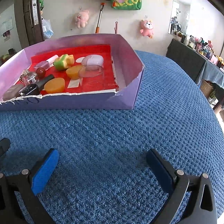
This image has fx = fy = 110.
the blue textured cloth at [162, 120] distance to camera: 5.6 inches
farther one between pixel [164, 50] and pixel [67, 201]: Pixel [164, 50]
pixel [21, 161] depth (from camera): 3.3 inches
